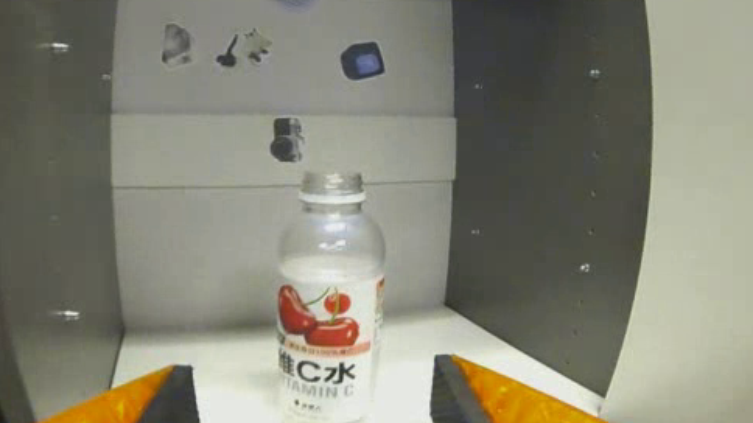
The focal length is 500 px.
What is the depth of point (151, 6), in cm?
46.3
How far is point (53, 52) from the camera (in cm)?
24.1
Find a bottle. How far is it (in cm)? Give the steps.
Pixel: (333, 241)
Edges: (277, 304), (381, 309)
Span in pixels = sqrt((381 - 277)^2 + (309 - 304)^2) = 104 px
Real span: about 5.9 cm
Depth = focal length * real span / span in pixels = 500 * 5.9 / 104 = 28.4 cm
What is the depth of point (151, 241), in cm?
45.5
